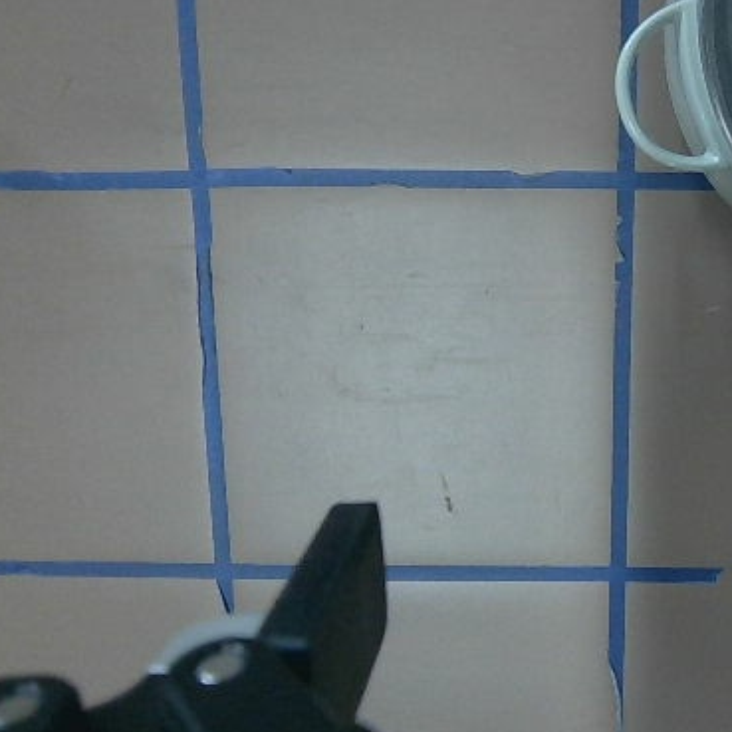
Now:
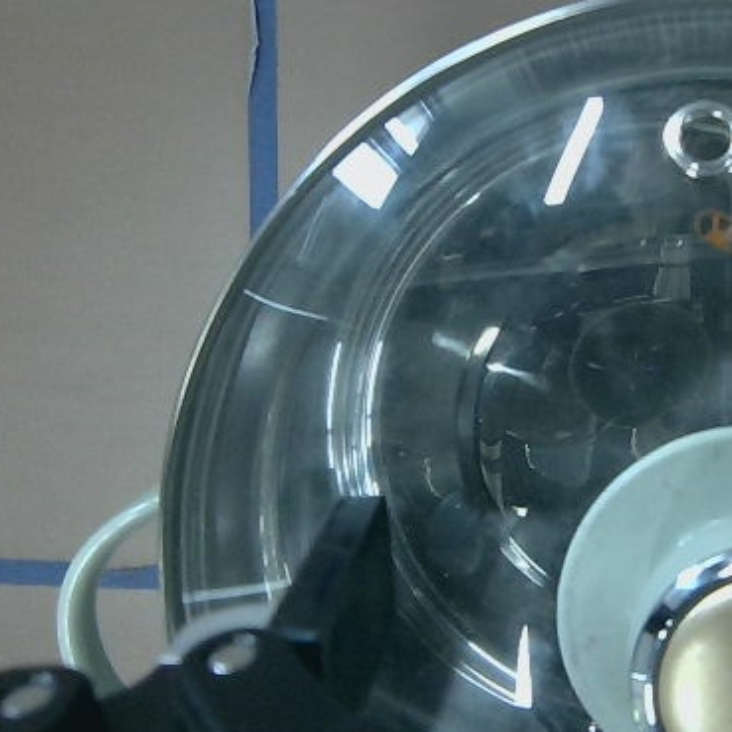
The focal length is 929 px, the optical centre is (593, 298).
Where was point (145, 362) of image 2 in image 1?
[551, 28]
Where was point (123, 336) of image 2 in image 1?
[538, 10]
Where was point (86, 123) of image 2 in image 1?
out of view
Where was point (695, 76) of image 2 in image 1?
out of view
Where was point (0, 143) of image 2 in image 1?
out of view
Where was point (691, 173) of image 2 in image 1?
out of view
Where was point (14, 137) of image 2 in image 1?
out of view
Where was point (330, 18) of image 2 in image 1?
out of view
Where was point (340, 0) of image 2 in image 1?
out of view
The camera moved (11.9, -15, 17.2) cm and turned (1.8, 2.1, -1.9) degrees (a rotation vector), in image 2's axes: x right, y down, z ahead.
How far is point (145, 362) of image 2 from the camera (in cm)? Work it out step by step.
Same point in image 1: (551, 28)
Lens distortion: small
With the camera's turn undone = (551, 28) rotated by (-1.8, -2.1, 1.9) degrees = (526, 57)
Disparity in x = 526 − 145 = 381 px
Pixels from centre = 526 − 593 = -67 px
Depth = (focal length × move right − pixels from centre × move ahead) / disparity = (929 × 11.9 − (-67) × 17.2) / 381 = (11055.1 − (-1152.4)) / 381 = 12207.5 / 381 = 32.0 cm
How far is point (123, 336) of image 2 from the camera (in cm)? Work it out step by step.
Same point in image 1: (538, 10)
Lens distortion: small
With the camera's turn undone = (538, 10) rotated by (-1.8, -2.1, 1.9) degrees = (513, 39)
Disparity in x = 513 − 123 = 390 px
Pixels from centre = 513 − 593 = -80 px
Depth = (focal length × move right − pixels from centre × move ahead) / disparity = (929 × 11.9 − (-80) × 17.2) / 390 = (11055.1 − (-1376)) / 390 = 12431.1 / 390 = 31.9 cm
